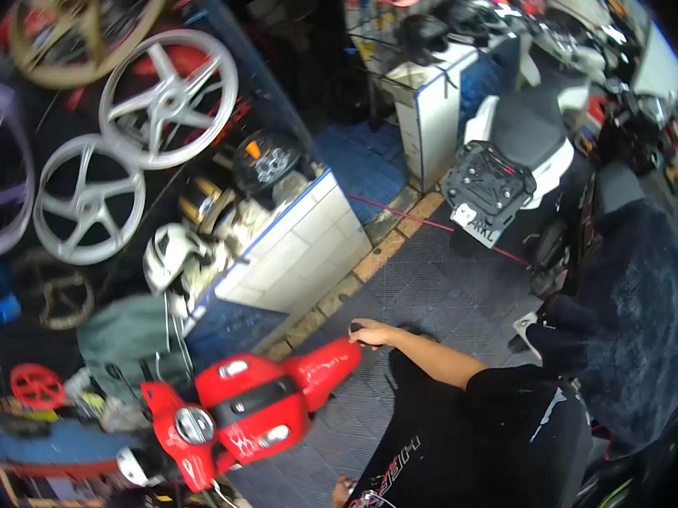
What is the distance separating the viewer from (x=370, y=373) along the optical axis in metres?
1.436

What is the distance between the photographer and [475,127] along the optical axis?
79.5cm

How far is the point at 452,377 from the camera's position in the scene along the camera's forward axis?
1.365 feet

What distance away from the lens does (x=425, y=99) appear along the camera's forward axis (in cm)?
94.0

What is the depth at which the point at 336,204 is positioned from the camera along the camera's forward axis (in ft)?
3.451

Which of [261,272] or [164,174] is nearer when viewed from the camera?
[164,174]

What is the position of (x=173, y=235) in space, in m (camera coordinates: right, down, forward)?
(-0.567, -0.064, 0.770)

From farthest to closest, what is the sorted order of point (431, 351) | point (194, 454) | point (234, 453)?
1. point (234, 453)
2. point (194, 454)
3. point (431, 351)

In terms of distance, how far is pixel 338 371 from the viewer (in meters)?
1.056

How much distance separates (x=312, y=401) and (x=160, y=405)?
23.59 inches

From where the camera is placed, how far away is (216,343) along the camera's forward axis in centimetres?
130.5

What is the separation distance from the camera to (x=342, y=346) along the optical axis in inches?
42.61

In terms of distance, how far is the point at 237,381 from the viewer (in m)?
0.823

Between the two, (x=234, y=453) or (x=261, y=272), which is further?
(x=261, y=272)

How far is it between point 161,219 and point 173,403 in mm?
661

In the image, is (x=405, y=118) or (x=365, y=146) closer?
(x=405, y=118)

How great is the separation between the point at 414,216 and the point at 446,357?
4.329ft

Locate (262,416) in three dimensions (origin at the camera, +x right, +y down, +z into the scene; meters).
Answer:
(-0.248, 0.549, 0.727)

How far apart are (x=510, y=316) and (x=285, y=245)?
51.85 inches

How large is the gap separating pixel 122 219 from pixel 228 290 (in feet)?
1.645

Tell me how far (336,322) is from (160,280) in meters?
1.109

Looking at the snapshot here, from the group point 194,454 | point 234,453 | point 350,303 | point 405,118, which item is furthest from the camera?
point 350,303

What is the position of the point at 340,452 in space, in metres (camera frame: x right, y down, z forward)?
(0.025, 1.288, 1.331)
